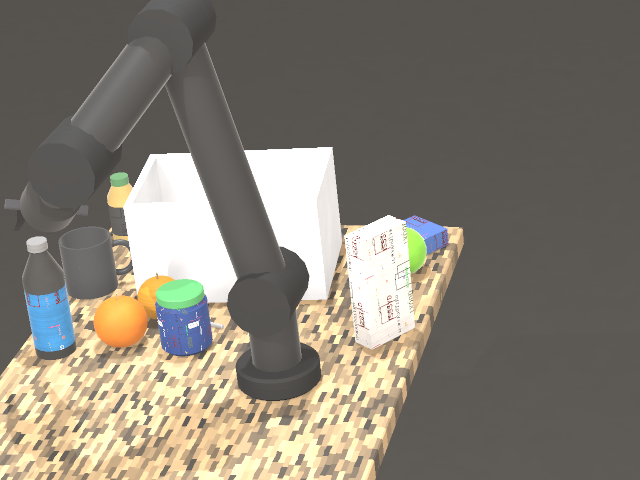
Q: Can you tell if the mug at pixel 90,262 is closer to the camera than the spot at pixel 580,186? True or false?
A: True
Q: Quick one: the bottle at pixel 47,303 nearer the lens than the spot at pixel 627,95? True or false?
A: True
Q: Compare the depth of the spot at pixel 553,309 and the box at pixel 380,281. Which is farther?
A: spot at pixel 553,309
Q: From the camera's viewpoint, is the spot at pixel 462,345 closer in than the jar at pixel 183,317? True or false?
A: False
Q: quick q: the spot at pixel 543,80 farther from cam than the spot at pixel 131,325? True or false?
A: True
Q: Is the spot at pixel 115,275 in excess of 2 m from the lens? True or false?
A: True
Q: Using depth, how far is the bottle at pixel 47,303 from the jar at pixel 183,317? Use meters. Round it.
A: 0.2
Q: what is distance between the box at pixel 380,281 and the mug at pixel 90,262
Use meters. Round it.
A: 0.5
